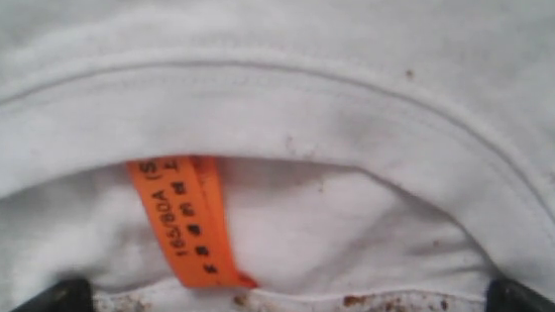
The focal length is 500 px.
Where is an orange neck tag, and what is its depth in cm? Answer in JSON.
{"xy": [192, 222], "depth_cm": 10.6}
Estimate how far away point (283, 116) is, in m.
0.099
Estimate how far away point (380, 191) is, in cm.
10.5
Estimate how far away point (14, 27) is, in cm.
9.6
